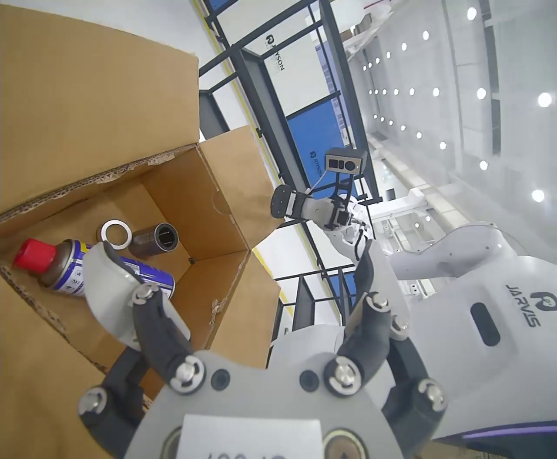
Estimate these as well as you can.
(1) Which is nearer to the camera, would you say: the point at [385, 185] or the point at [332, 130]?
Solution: point at [332, 130]
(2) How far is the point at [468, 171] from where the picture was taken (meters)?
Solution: 3.99
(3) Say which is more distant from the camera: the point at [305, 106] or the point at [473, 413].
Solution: point at [305, 106]
